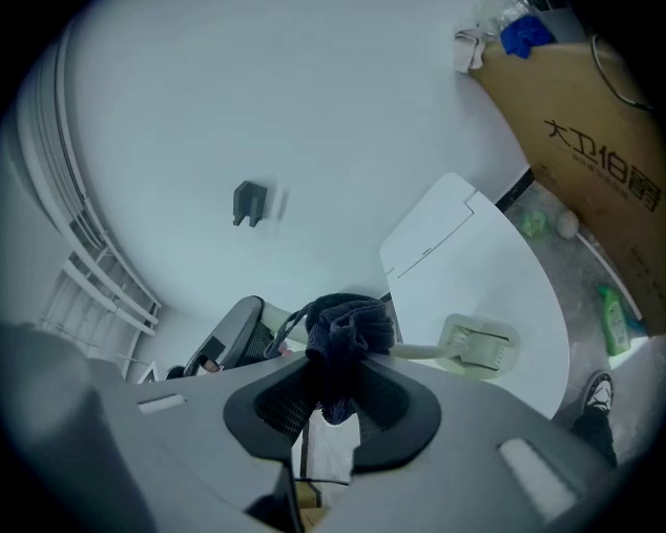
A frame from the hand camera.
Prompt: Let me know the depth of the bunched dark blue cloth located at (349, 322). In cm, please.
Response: Roughly 9.7 cm.

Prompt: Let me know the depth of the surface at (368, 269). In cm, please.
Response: Roughly 95.4 cm.

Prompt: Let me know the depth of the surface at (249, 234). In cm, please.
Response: Roughly 77.0 cm.

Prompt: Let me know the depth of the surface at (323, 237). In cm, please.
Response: Roughly 77.4 cm.

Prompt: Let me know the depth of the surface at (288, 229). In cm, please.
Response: Roughly 74.3 cm.

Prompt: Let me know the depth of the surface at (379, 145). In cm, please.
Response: Roughly 44.8 cm.

